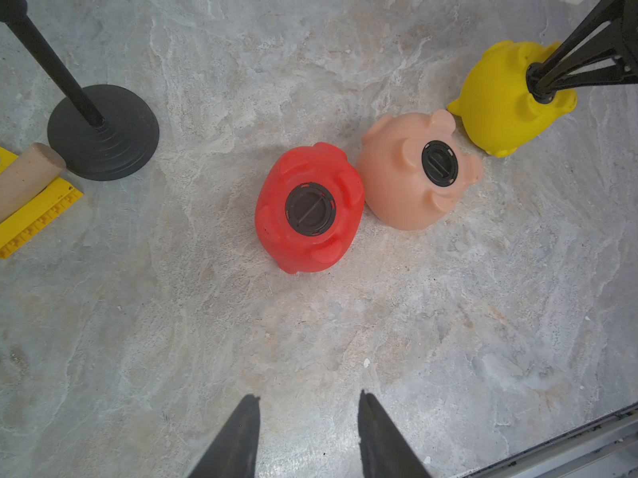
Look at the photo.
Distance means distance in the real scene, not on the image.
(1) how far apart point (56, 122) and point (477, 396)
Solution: Approximately 544 mm
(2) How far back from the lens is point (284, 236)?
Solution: Approximately 229 mm
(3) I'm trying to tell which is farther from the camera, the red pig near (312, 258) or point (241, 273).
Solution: Point (241, 273)
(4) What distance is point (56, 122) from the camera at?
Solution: Approximately 286 mm
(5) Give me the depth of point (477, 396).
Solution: Approximately 298 mm
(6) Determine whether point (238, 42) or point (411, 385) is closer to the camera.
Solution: Point (411, 385)
